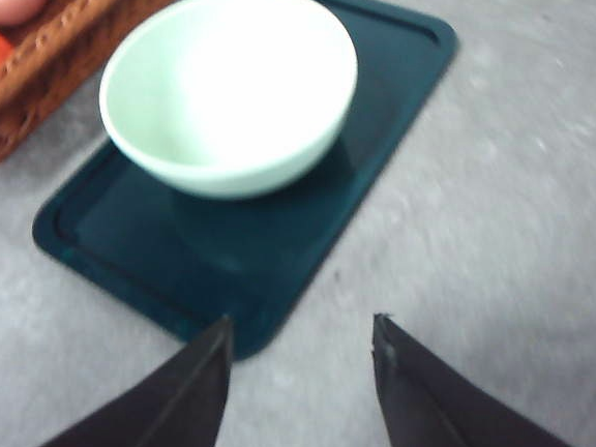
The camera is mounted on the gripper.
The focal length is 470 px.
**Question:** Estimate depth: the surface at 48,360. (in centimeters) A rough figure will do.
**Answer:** 24 cm, roughly.

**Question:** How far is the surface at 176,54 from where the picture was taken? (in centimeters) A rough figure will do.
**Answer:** Around 28 cm.

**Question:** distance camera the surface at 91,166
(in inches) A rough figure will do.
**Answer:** It's about 12 in away.

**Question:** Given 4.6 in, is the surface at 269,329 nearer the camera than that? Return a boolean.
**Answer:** False

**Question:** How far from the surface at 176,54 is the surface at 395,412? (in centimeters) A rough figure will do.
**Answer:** Close to 25 cm.

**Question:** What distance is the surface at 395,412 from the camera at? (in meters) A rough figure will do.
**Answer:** Roughly 0.10 m.

